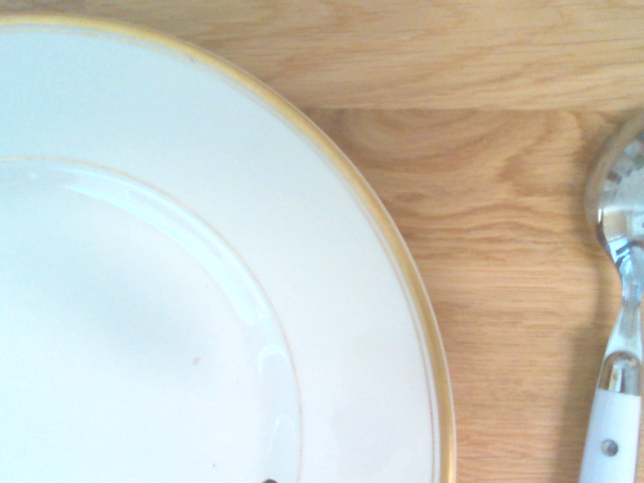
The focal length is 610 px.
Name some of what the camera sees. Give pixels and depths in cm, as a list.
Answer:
- round white plate (333, 302): 17.9 cm
- spoon (618, 333): 18.7 cm

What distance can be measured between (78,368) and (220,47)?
0.371ft

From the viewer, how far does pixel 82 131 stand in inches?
7.52

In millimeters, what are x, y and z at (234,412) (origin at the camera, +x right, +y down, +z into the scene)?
(-27, 55, 191)

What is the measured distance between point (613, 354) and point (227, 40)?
0.514 ft

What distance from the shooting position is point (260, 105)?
0.18m

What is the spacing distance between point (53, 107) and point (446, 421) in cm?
15.0

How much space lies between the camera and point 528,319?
0.636 feet

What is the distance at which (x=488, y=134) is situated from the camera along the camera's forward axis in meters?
0.20

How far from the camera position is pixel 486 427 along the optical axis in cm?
19.2

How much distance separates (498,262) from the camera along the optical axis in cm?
19.6

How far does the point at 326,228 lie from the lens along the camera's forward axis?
0.587 feet

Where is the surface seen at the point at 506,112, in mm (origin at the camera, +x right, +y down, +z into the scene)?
(59, -40, 199)

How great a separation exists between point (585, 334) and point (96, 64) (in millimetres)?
172

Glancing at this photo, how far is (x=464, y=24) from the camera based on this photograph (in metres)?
0.20
